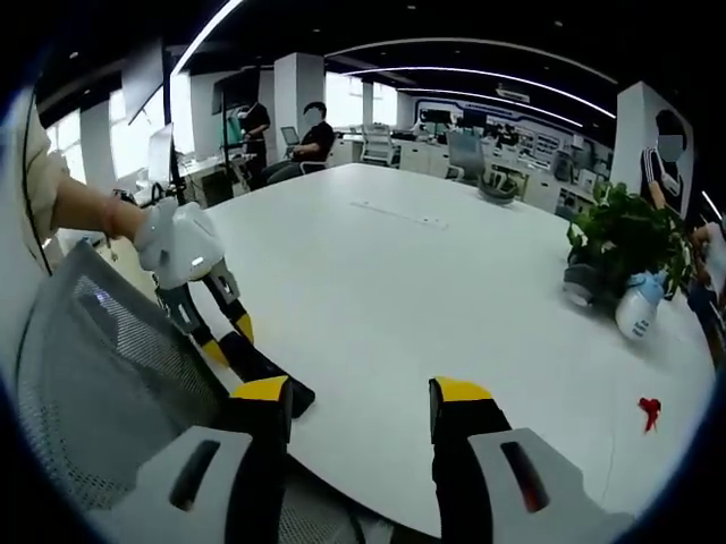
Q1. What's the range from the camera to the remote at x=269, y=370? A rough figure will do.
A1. Depth: 0.25 metres.

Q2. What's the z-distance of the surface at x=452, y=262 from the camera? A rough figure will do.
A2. The depth is 0.46 metres.

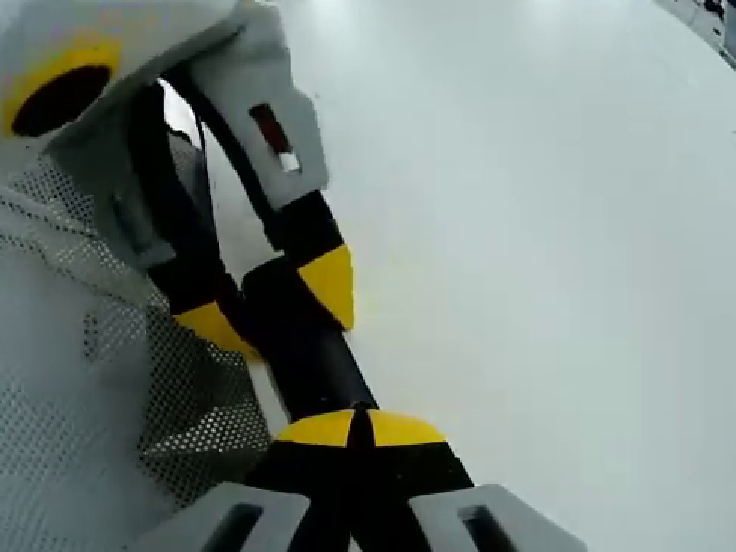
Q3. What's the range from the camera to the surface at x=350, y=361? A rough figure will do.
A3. Depth: 0.14 metres.

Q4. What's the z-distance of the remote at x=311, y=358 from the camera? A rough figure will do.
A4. The depth is 0.14 metres.

